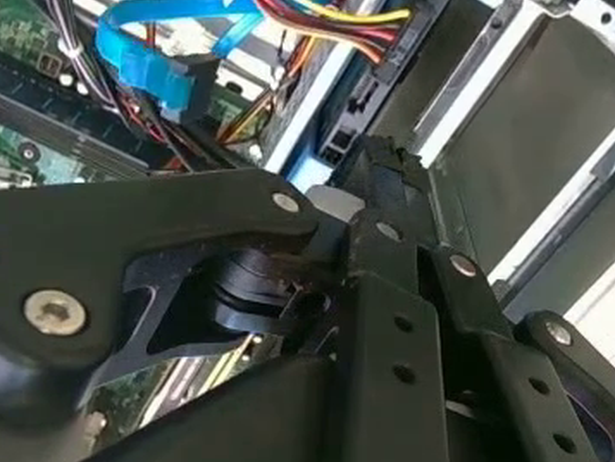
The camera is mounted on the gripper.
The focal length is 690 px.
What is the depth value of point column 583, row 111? 0.244m
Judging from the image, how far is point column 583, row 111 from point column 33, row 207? 0.213m
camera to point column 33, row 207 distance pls 0.083m
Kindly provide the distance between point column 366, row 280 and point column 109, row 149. 0.284m
